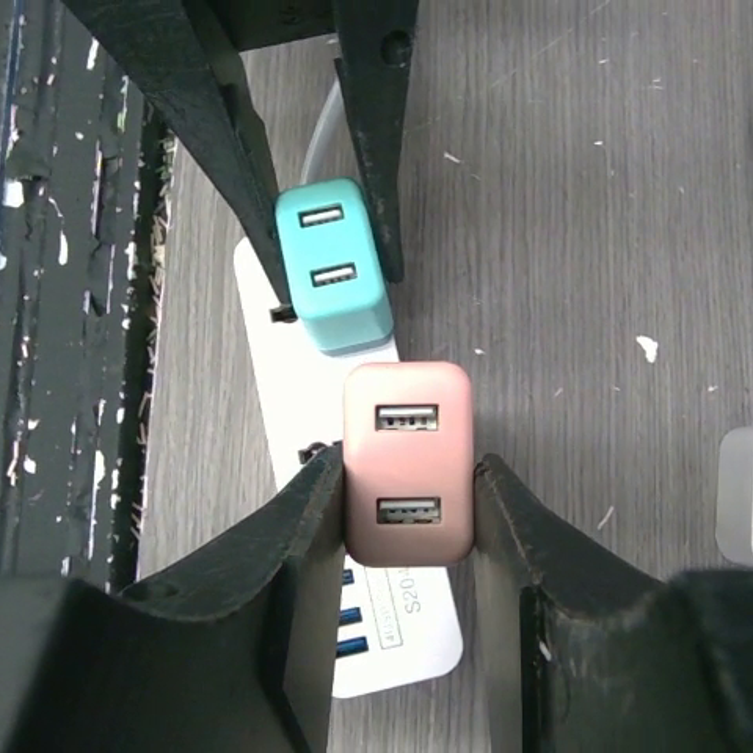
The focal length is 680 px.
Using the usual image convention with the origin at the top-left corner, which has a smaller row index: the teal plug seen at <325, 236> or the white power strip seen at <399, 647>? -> the teal plug
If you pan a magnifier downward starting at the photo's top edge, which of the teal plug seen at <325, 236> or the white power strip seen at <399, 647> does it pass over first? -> the teal plug
